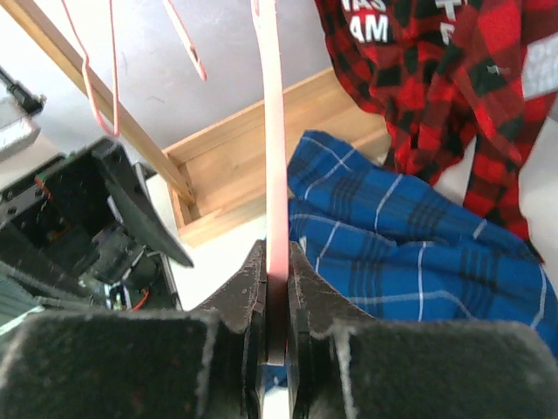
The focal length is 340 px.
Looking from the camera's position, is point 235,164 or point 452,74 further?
point 235,164

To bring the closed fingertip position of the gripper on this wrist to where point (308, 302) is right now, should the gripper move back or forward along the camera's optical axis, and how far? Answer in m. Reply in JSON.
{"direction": "back", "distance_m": 0.066}

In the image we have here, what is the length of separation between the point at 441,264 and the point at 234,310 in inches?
16.03

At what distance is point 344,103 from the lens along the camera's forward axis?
2.386 ft

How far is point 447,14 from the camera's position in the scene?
0.43 metres

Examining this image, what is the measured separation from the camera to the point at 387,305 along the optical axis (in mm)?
397

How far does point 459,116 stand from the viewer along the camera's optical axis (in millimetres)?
565

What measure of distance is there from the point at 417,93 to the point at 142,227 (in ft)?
1.57

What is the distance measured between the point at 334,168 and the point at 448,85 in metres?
0.23

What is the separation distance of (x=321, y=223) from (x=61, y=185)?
33.8 cm

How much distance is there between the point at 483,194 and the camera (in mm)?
498

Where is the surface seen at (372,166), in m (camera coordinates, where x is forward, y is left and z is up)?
(0.556, -0.148, 0.070)

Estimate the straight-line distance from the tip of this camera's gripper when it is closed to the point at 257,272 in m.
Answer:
0.04

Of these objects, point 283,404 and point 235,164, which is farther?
point 235,164

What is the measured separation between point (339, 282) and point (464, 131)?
1.187ft

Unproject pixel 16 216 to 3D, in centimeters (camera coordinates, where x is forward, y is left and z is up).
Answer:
(22.0, 17.3, -0.5)

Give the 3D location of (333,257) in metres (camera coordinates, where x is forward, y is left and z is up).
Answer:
(0.461, -0.070, -0.064)

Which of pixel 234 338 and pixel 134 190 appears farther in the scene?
pixel 134 190

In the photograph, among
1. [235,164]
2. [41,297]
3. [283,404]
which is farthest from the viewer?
[235,164]

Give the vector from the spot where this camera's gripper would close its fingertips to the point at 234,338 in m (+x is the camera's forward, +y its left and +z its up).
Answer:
(-0.106, 0.004, 0.000)

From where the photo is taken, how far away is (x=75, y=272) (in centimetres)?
28.4

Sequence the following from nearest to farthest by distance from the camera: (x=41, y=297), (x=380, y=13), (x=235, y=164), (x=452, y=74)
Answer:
(x=41, y=297)
(x=452, y=74)
(x=380, y=13)
(x=235, y=164)

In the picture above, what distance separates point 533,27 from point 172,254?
0.40 metres

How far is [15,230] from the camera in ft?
0.71

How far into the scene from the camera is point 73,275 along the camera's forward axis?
28.5cm

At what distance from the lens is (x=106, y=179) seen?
272 mm

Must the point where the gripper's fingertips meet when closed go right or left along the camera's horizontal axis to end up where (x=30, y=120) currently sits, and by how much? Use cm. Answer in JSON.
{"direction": "left", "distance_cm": 14.9}
